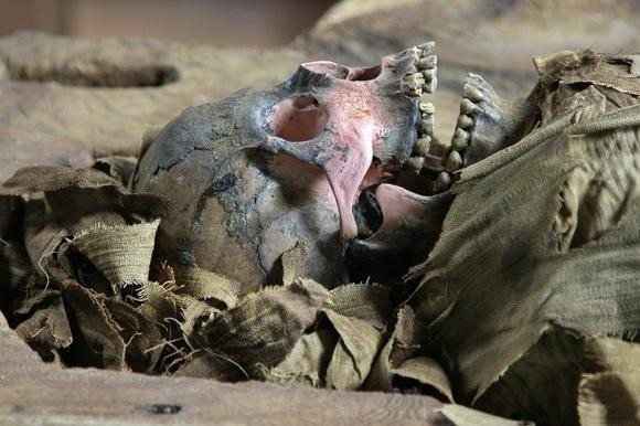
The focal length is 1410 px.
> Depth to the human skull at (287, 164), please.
Approximately 818 mm.
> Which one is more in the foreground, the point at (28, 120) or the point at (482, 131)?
Pretty sure it's the point at (482, 131).
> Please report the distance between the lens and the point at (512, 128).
845 mm or so.
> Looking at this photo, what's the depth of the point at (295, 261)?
About 800 mm.
